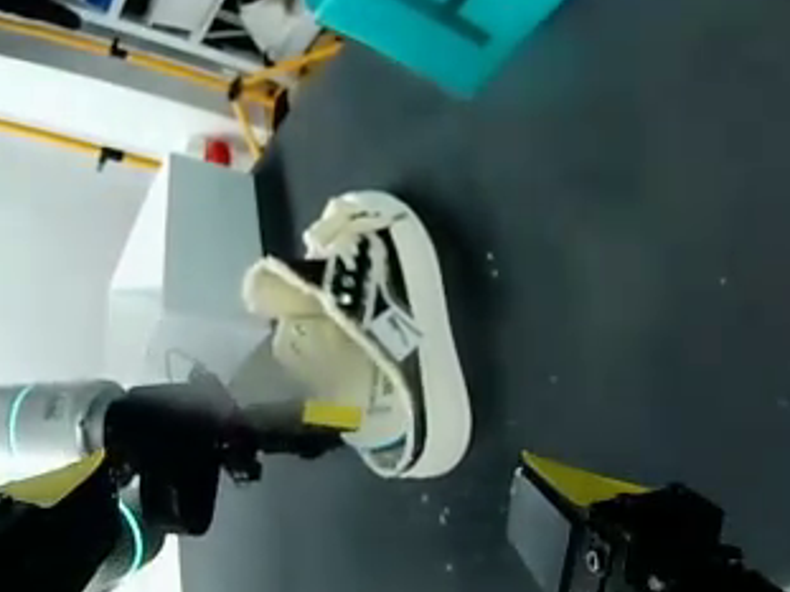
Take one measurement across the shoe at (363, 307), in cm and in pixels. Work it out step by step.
Real span ≈ 19.8 cm
Endpoints: (304, 236), (469, 434)
Span in pixels = √((469 - 304)² + (434 - 236)²) = 258 px
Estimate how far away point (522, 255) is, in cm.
35.0
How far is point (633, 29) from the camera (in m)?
0.287
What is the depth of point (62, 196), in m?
2.082
